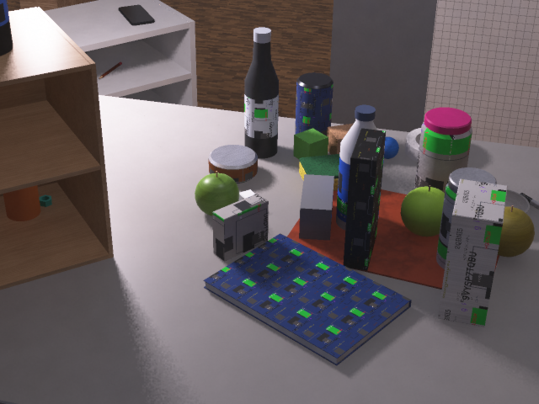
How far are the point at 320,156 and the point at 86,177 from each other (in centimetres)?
42.1

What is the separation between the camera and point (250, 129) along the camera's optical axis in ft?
5.287

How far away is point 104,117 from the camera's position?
1.768m

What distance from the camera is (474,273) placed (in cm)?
119.7

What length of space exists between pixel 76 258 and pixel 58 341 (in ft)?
0.589

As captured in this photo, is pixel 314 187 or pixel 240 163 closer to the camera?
pixel 314 187

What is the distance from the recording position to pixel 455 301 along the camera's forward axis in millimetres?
1228

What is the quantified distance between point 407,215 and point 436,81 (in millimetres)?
1552

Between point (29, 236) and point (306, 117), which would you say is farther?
point (306, 117)

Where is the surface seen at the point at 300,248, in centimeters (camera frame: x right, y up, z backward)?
(4.6, -7.0, -137.2)

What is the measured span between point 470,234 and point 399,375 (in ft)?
0.663

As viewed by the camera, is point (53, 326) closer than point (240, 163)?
Yes

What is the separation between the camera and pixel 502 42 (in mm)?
2747

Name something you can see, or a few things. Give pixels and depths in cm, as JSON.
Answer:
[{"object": "cube", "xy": [310, 144], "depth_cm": 159.4}, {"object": "can", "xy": [234, 162], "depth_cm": 154.9}]

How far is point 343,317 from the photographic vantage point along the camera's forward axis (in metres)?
1.233

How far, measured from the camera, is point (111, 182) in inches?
61.32

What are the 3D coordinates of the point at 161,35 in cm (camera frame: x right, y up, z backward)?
(-33.0, 50.7, -277.3)

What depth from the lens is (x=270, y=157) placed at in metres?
1.638
